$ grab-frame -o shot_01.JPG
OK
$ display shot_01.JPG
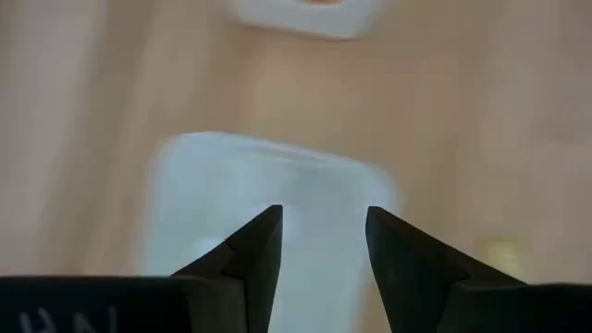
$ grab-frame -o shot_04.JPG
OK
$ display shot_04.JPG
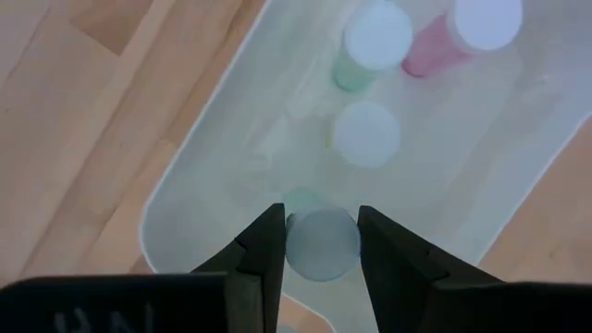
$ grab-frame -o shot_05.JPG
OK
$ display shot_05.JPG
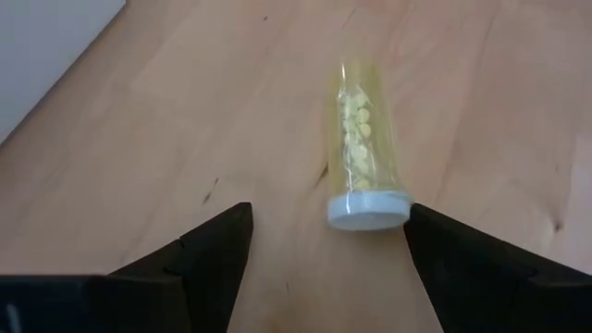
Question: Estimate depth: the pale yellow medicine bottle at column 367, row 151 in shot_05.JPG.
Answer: About 0.110 meters

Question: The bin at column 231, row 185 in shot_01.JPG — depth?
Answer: About 0.248 meters

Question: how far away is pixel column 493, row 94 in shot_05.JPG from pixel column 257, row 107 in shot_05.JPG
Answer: About 0.105 meters

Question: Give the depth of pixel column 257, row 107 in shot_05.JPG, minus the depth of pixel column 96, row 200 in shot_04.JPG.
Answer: -0.055 meters

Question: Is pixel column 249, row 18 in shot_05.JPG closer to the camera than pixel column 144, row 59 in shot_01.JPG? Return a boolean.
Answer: True

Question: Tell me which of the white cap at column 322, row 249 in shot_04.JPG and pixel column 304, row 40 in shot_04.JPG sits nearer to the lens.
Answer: The white cap at column 322, row 249 in shot_04.JPG

